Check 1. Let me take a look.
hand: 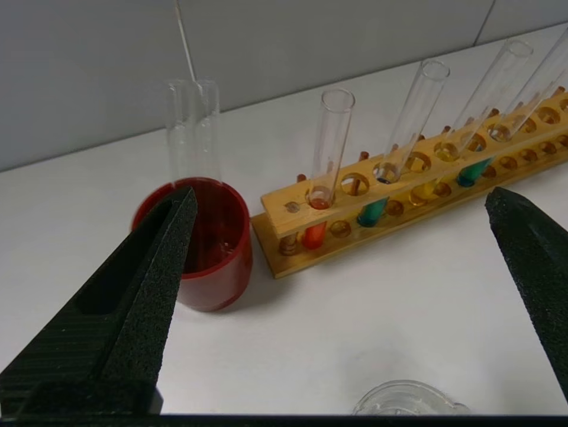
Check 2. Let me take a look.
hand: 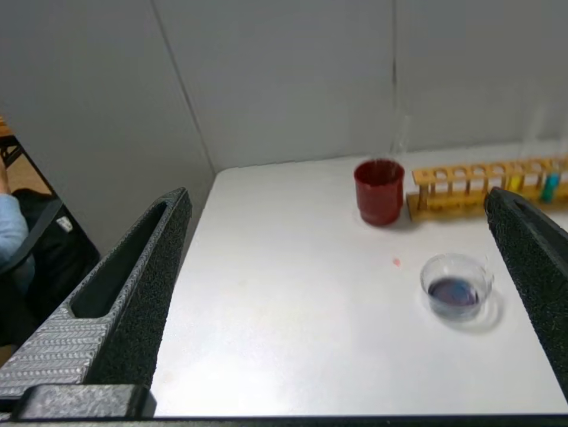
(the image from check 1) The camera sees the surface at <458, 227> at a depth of 375 mm.
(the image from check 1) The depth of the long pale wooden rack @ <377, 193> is 289 mm.
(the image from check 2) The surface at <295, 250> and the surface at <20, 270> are 824 mm apart.
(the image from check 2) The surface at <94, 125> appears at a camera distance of 846 mm.
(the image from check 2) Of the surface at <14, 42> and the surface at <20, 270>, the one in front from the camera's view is the surface at <14, 42>.
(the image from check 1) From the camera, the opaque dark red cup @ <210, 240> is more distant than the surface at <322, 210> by 55 mm.
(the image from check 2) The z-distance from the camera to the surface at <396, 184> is 576 mm.
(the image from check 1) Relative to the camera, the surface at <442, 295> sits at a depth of 338 mm.
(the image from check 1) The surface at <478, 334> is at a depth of 318 mm.
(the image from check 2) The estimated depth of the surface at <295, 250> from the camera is 631 mm.
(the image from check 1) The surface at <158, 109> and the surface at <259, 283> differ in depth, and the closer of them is the surface at <259, 283>.
